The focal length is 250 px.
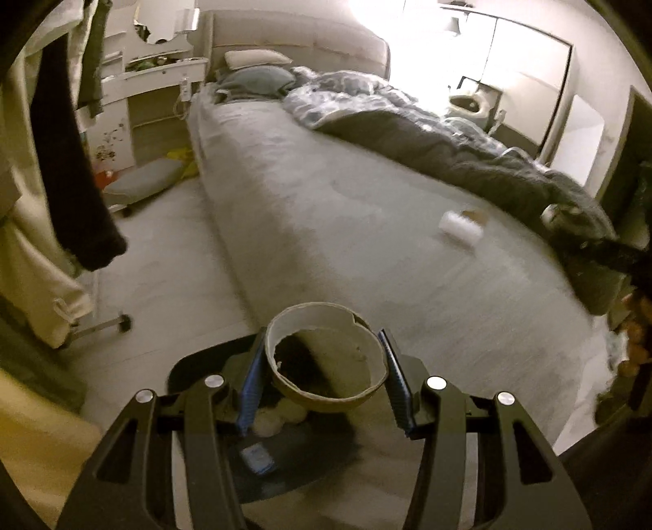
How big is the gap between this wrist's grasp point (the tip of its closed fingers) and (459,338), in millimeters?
154

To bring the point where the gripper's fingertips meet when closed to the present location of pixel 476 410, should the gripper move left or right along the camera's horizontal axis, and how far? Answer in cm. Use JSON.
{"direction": "right", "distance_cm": 4.9}

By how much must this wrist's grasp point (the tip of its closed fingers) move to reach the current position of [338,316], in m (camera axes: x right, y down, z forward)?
(0.007, -0.013, -0.016)

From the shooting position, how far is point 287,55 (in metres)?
1.183

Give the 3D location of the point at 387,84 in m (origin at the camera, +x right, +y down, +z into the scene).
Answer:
(0.467, -1.358, 1.422)

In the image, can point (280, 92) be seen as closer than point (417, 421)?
No

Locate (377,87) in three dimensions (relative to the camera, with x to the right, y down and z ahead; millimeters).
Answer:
(362, -1240, 1349)

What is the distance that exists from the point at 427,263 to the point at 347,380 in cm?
16.0

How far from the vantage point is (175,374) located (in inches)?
11.08

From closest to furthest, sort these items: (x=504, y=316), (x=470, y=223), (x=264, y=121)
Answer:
(x=504, y=316)
(x=470, y=223)
(x=264, y=121)

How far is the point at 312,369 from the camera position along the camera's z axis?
1.057 ft

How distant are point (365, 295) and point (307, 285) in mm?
78

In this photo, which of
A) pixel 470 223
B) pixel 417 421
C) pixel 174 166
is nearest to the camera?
pixel 417 421

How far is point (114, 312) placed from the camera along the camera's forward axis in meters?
0.579

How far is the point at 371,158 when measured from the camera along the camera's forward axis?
0.486m

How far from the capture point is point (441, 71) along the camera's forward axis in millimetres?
1593

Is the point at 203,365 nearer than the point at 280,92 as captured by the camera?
Yes

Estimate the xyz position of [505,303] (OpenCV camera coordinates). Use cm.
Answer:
(22.0, 4.1, 24.5)

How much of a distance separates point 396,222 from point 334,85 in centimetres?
132.7

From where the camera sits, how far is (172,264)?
753 mm

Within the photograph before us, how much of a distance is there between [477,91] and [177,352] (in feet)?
8.868

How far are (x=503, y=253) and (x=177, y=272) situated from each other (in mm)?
878

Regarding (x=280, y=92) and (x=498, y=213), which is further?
(x=280, y=92)

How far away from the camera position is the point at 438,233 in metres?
0.321

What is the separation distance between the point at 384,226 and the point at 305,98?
2.545ft

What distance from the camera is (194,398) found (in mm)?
62

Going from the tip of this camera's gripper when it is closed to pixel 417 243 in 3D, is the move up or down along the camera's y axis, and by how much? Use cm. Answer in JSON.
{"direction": "up", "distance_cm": 6.8}
